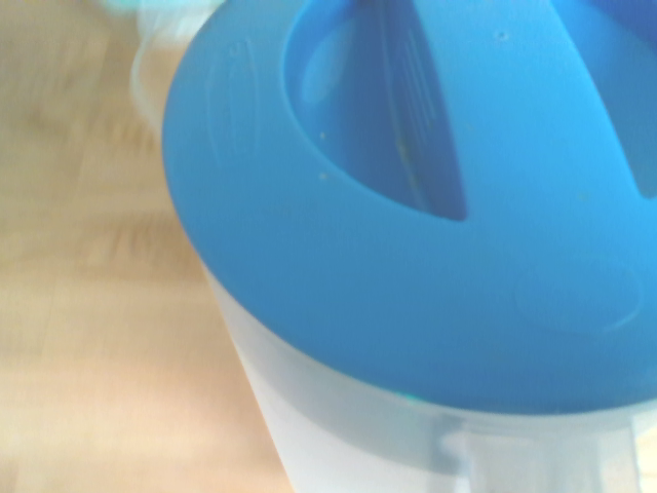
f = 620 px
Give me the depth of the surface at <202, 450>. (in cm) Its depth is about 37 centimeters.
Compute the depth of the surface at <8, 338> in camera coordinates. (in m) 0.40 meters.
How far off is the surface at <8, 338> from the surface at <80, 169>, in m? Approximately 0.13 meters.
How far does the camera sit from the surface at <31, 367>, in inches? 16 inches or so.
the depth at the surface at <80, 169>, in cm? Estimated at 45 centimeters.
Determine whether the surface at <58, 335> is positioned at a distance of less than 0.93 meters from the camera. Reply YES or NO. YES
